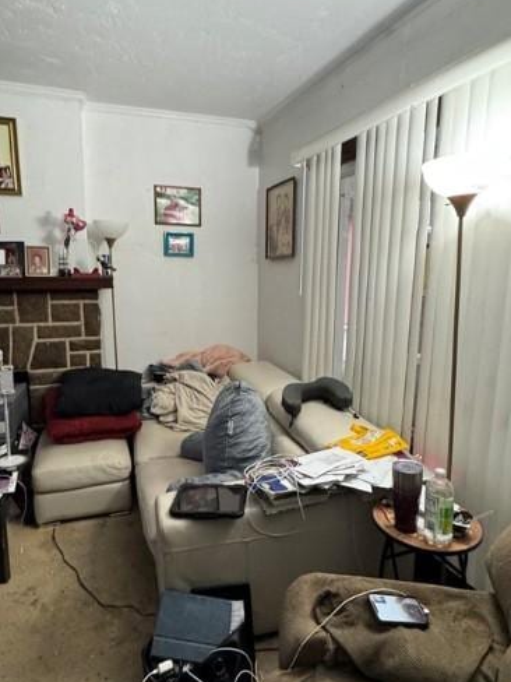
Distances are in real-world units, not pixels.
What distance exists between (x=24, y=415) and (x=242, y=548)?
6.42 feet

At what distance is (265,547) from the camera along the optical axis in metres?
1.59

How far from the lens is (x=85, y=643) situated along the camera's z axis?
1582 millimetres

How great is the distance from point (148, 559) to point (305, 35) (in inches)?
106

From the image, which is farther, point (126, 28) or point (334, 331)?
point (334, 331)

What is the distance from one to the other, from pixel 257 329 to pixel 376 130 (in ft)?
6.40

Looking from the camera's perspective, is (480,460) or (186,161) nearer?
(480,460)

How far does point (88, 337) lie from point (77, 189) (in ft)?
3.43

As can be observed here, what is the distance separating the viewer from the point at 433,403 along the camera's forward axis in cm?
187

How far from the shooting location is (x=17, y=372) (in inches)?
112

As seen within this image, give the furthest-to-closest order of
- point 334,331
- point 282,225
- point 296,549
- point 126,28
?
point 282,225
point 334,331
point 126,28
point 296,549

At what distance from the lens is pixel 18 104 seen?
8.77 ft

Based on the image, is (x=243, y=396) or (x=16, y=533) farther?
(x=16, y=533)

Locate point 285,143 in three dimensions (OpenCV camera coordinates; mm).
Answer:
(197, -1420, 3102)

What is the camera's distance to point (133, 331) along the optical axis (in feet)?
10.9

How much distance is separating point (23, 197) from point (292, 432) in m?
2.36

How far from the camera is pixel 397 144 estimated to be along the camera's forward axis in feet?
6.48

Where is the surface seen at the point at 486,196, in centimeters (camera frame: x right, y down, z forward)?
(81, -51, 159)

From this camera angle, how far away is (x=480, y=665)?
1.06m

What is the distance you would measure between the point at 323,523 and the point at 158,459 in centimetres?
103

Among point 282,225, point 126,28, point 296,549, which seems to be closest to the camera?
point 296,549

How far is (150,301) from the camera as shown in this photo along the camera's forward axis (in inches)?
132

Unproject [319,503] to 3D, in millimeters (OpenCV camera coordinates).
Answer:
(228, 609, 1622)
